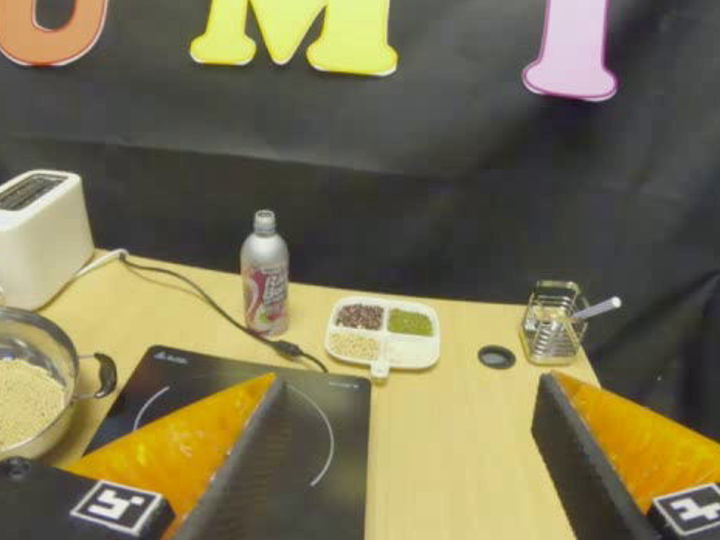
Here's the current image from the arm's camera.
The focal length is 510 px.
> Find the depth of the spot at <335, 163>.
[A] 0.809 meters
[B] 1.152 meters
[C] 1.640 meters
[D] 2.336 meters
A
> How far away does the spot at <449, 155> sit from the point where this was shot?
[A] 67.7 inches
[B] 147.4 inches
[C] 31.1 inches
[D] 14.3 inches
C
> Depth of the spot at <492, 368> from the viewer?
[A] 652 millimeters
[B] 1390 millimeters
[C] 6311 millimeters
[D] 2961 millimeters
A
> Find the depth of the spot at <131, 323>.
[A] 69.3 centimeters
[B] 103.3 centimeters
A
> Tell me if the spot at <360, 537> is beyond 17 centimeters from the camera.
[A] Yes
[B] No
A
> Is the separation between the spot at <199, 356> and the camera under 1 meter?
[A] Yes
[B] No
A
